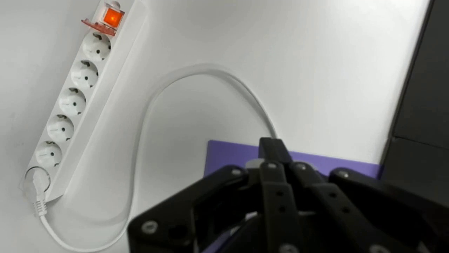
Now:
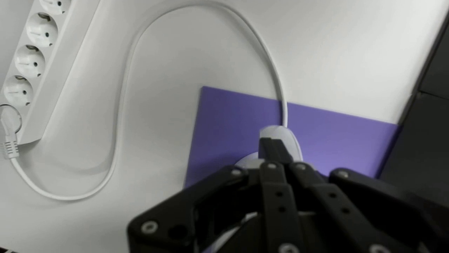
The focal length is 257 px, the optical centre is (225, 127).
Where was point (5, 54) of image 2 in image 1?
[34, 121]
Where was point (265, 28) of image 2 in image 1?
[260, 90]
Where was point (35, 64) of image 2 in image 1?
[63, 129]
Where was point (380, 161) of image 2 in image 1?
hidden
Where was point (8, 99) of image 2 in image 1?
[39, 161]
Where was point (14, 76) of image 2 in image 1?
[45, 141]
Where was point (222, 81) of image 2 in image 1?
[227, 135]
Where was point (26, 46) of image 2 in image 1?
[57, 115]
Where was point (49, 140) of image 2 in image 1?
[71, 195]
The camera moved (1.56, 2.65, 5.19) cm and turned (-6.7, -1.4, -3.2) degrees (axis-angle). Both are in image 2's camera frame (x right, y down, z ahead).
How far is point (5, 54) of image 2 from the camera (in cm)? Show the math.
Match in image 1: (34, 121)
Lens distortion: small
With the camera's turn undone = (34, 121) rotated by (6.7, 1.4, 3.2) degrees = (43, 81)
Parallax in x = 43 - 5 = 38 px
Pixels from centre = 43 - 225 = -182 px
Depth = (focal length * move right - pixels from centre * move ahead) / parallax = (257 * 1.56 - (-182) * 5.19) / 38 = (400.92 - (-944.58)) / 38 = 1345.5 / 38 = 35.4 cm
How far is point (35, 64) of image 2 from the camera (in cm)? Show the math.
Match in image 1: (63, 129)
Lens distortion: small
With the camera's turn undone = (63, 129) rotated by (6.7, 1.4, 3.2) degrees = (71, 90)
Parallax in x = 71 - 35 = 36 px
Pixels from centre = 71 - 225 = -154 px
Depth = (focal length * move right - pixels from centre * move ahead) / parallax = (257 * 1.56 - (-154) * 5.19) / 36 = (400.92 - (-799.26)) / 36 = 1200.18 / 36 = 33.3 cm
